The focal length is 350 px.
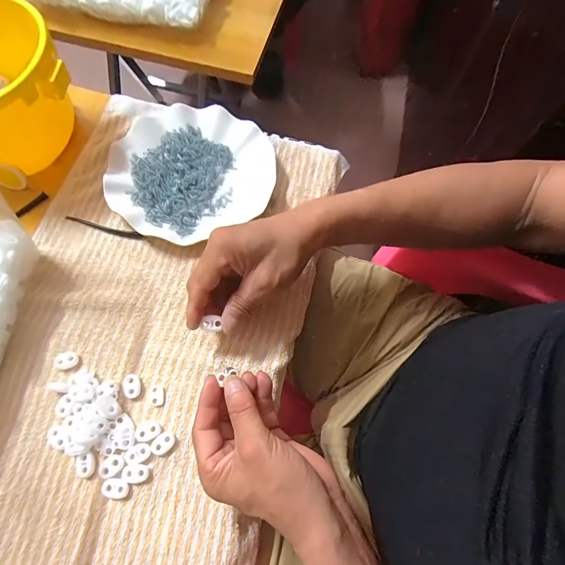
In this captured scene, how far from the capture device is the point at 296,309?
1.227 ft

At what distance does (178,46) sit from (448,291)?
50.4 centimetres

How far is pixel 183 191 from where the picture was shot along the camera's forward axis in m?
0.397

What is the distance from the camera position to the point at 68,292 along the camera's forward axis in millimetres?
341

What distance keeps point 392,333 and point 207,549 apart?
0.958 ft

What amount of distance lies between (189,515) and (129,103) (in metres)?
0.473

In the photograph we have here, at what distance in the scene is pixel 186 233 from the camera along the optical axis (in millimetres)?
370

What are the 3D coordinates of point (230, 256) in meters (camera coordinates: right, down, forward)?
(-0.043, -0.019, 0.285)

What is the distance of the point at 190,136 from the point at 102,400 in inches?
12.34

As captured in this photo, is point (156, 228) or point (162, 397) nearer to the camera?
point (162, 397)

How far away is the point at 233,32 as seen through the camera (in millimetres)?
556

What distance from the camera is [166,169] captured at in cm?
40.5

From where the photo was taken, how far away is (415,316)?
16.23 inches

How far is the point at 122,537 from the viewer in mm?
256

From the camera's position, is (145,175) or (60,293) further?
(145,175)

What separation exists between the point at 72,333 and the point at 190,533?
21.7 cm

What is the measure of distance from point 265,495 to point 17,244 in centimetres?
30.6

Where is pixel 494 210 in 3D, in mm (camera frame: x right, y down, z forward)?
(194, -63, 359)

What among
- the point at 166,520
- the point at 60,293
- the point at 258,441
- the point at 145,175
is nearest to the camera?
the point at 258,441

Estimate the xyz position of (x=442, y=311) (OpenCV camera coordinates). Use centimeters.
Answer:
(17.5, 3.6, 40.8)

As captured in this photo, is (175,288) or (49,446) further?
(175,288)

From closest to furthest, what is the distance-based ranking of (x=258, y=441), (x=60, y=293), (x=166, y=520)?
(x=258, y=441)
(x=166, y=520)
(x=60, y=293)

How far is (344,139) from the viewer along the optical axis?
4.395 ft
